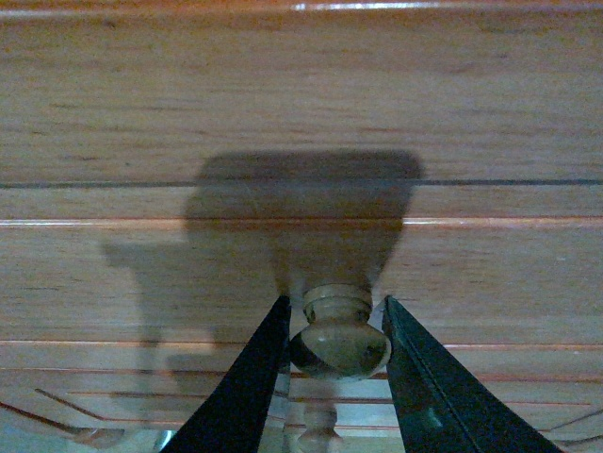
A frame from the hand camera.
Camera distance of the point at <458, 382>? No need to be exact. Don't use digits.
Seven centimetres
Camera distance of the point at <234, 395>? No need to be exact. Don't use digits.
Seven centimetres
Camera distance of the point at <158, 204>? No need to be exact. Don't use digits.
Seven centimetres
Camera distance of the point at <521, 384>? No need to be exact. Don't use digits.
Sixteen centimetres
Camera distance of the point at <170, 406>? No need to be exact. Don't use digits.
Twenty-one centimetres
Camera distance of the point at <116, 163>? No need to be exact. Don't use digits.
Six centimetres
Range to the point at <184, 391>? No need to be exact. Don't use digits.
Eighteen centimetres
Based on this photo, what's the distance between the point at <170, 406> and the point at <458, 382>? No need to be exact. Don't use digits.
Eighteen centimetres
